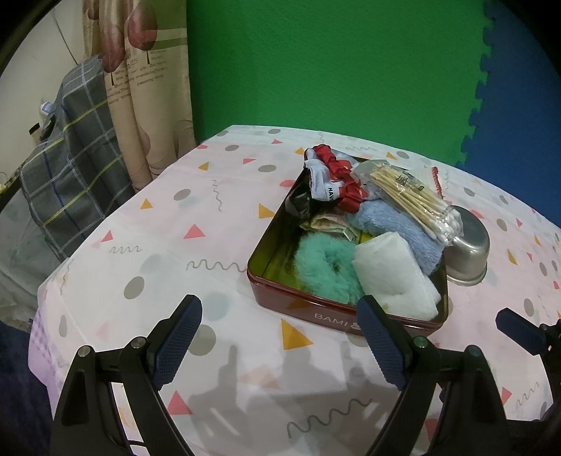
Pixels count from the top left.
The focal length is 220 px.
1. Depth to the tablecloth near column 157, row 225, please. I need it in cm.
~28.3 centimetres
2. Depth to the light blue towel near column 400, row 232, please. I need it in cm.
~16.5 centimetres
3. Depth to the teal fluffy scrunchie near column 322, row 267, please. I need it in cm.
~19.5 centimetres
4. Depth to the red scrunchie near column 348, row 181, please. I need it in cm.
~20.5 centimetres
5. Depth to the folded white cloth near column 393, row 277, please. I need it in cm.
~15.2 centimetres
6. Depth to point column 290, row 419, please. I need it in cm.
~12.7 centimetres
